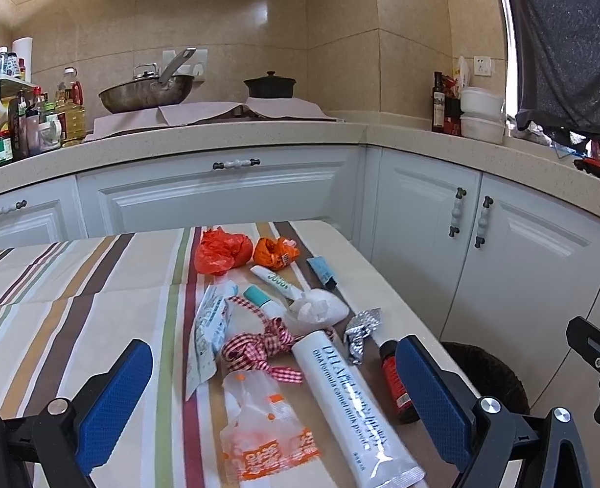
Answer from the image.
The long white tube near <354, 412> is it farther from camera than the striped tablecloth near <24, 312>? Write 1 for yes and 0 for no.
0

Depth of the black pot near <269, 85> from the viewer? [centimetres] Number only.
92.3

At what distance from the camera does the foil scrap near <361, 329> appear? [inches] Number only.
9.4

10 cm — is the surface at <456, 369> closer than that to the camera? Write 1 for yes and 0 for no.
0

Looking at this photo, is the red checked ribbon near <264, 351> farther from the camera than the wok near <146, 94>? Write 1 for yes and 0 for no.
0

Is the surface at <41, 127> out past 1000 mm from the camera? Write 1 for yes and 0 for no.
0

